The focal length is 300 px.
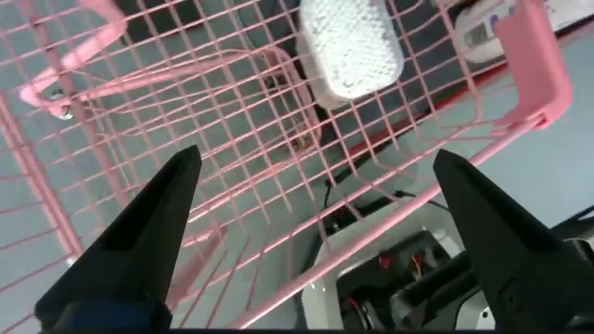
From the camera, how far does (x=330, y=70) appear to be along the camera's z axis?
211mm

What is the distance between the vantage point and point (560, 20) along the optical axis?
307 millimetres

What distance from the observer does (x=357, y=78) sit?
0.705 ft

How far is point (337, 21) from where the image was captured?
0.206 metres

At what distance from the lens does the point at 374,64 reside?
0.706 ft

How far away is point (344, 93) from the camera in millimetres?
216

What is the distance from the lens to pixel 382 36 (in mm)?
213

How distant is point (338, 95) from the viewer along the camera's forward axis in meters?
0.219

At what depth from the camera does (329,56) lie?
0.209 meters
